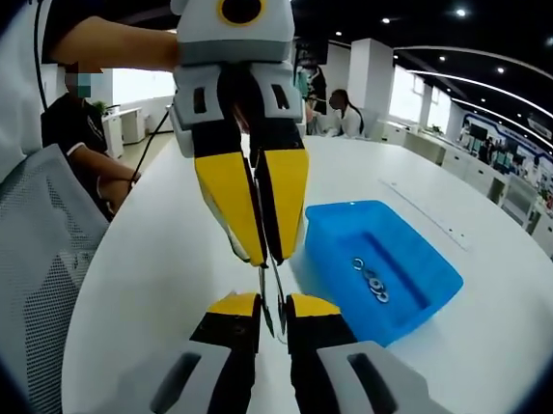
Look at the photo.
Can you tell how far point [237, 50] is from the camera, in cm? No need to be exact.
Approx. 10 cm
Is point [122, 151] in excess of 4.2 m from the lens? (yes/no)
No
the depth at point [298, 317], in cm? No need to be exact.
Approx. 8 cm
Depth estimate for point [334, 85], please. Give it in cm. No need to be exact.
Approx. 395 cm
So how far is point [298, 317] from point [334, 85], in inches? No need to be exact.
Approx. 196 in
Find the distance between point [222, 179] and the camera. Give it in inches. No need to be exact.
Approx. 3 in
